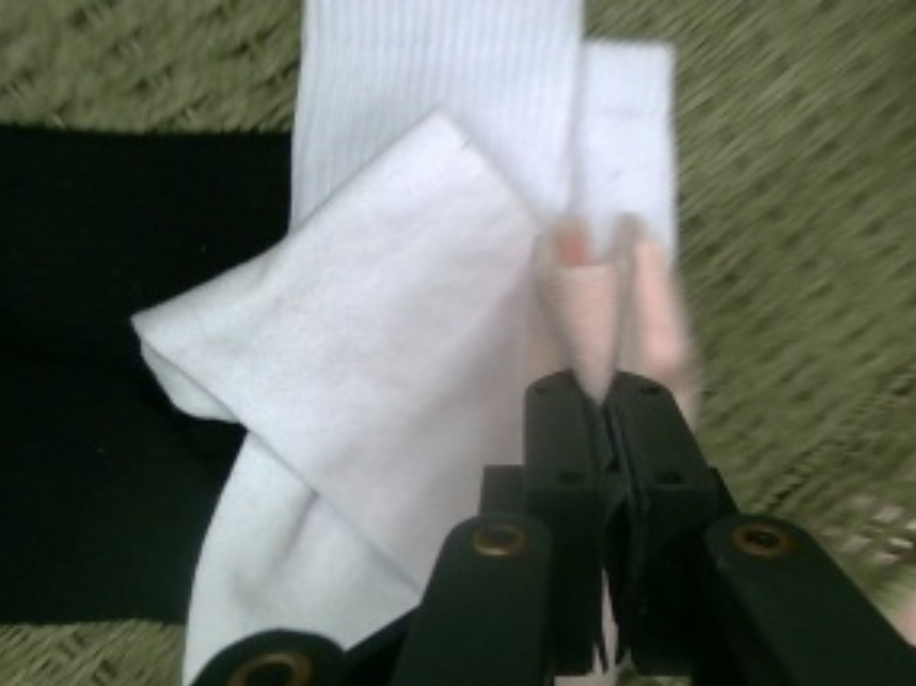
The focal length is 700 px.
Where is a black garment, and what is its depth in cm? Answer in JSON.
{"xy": [36, 479], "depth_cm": 15.4}
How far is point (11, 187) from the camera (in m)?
0.160
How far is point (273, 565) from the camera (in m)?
0.161
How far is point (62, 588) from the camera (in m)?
0.167
